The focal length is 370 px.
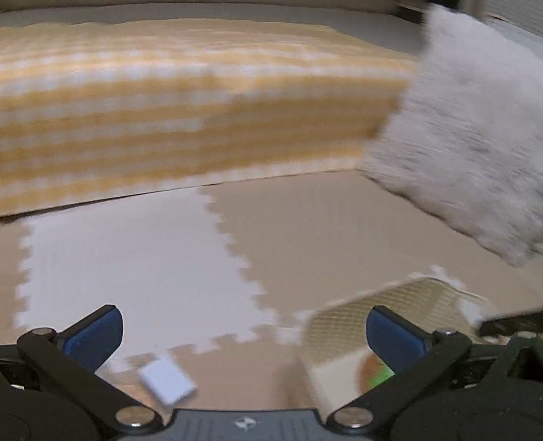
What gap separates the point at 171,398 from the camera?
0.971 feet

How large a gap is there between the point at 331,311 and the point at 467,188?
38.6 centimetres

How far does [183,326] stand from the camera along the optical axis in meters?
0.387

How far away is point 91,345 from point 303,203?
1.679 feet

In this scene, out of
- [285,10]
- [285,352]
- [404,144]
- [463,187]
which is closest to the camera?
[285,352]

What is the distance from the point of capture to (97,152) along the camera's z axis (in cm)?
47.6

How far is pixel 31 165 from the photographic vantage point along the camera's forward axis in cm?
44.0

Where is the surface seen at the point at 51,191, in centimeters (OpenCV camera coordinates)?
(-32.9, -4.5, 48.3)

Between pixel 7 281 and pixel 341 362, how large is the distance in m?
0.419

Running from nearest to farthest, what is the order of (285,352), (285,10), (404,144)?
(285,352), (404,144), (285,10)

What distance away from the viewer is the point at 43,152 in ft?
1.428

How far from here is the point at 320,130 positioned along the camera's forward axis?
2.074 feet

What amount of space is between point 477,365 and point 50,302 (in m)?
0.436

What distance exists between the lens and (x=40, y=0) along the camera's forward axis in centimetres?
103.4

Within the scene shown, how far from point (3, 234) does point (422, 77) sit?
2.443ft

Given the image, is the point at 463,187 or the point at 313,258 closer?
the point at 313,258

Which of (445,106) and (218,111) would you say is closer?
(218,111)

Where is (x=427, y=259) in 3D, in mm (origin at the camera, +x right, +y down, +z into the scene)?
(241, 60, 532)

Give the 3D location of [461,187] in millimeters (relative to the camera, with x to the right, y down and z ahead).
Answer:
(320, -55, 559)

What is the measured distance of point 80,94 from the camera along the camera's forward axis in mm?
408

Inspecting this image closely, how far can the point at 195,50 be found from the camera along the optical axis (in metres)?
0.480

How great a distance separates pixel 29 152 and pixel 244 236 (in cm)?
33.1

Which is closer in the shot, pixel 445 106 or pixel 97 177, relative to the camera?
pixel 97 177
